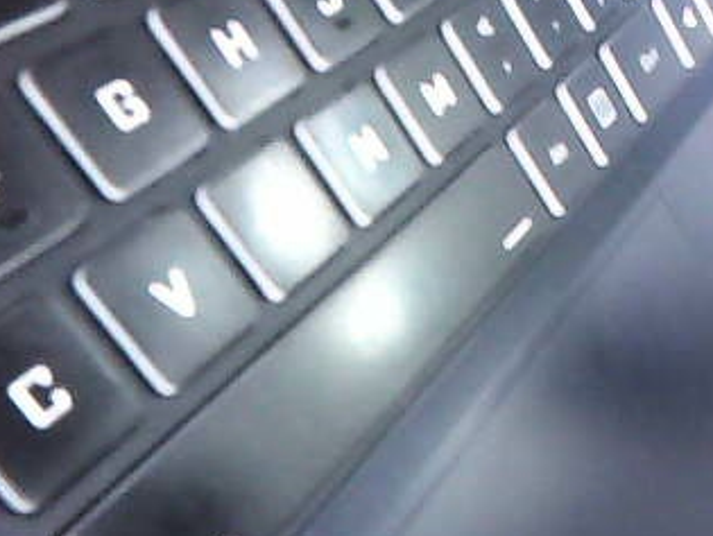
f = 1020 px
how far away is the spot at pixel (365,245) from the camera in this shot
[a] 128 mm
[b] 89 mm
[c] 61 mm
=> [a] 128 mm
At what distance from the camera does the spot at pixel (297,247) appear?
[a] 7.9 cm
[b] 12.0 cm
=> [b] 12.0 cm
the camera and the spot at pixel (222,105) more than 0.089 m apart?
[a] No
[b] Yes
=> [b] Yes
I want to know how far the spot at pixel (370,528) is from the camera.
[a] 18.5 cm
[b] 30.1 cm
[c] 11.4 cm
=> [c] 11.4 cm
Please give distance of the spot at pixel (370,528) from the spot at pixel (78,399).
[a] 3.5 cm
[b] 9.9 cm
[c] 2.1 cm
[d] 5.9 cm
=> [a] 3.5 cm
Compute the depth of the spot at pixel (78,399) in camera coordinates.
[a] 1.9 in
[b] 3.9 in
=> [b] 3.9 in
